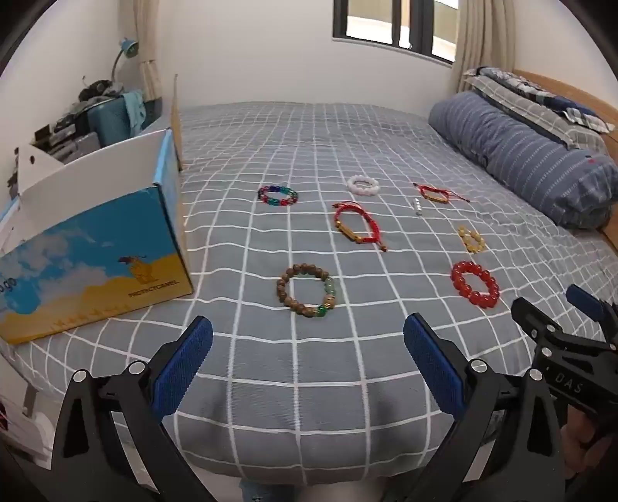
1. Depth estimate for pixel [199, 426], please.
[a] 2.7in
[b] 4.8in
b
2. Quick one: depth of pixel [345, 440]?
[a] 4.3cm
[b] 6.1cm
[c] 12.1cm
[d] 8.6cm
c
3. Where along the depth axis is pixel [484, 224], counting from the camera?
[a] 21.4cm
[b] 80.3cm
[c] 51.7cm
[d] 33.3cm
d
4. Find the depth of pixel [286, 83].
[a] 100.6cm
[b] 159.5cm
a
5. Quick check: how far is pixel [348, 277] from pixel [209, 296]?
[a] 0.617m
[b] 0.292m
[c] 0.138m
c
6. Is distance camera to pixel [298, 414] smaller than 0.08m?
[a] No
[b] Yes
a
